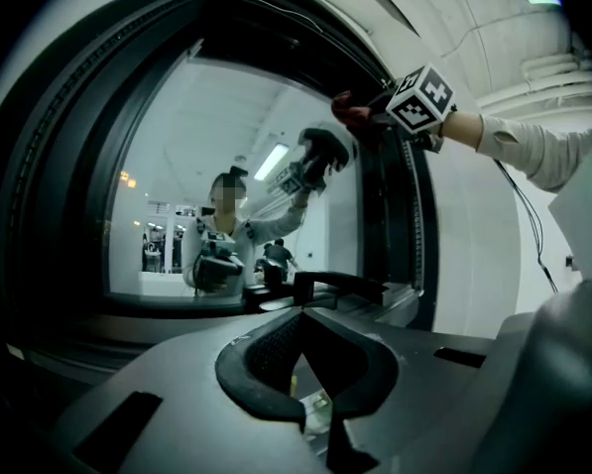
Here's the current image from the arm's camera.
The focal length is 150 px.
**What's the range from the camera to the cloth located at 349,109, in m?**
0.236 m, roughly.

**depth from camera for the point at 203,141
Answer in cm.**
The depth is 198.6 cm.

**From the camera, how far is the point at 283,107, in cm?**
135.1 cm, roughly.

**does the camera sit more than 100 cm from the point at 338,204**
no

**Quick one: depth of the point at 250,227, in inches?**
The point at 250,227 sits about 29.3 in away.

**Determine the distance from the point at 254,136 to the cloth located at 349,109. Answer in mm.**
Just about 2289 mm.

